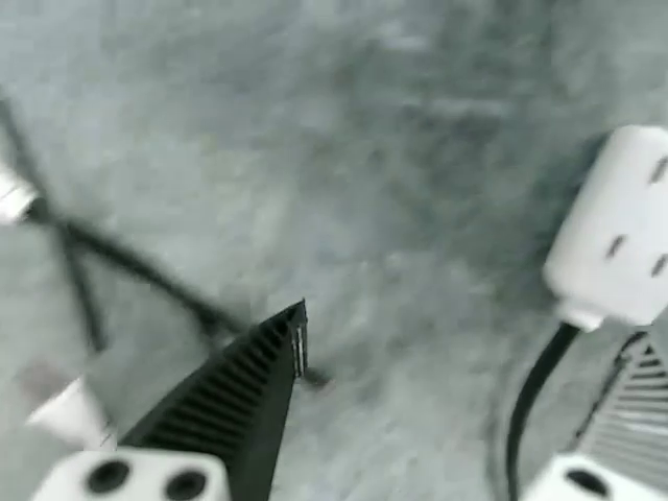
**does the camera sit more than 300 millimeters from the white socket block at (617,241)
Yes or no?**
No.

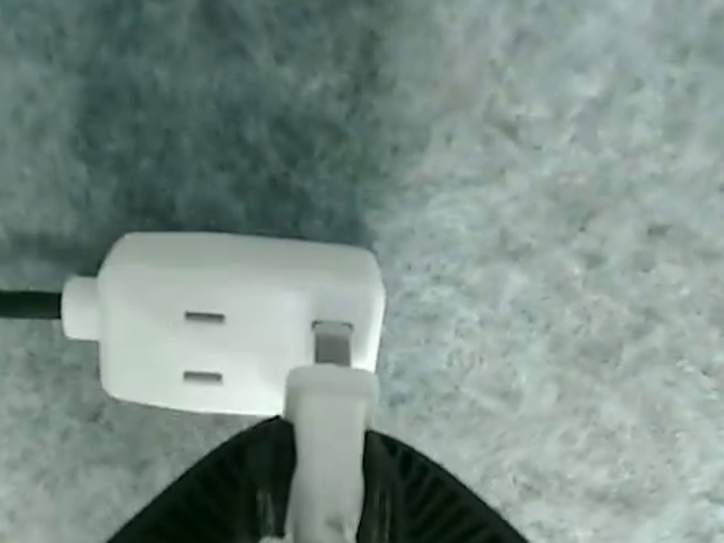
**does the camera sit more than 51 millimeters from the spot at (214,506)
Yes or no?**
Yes.

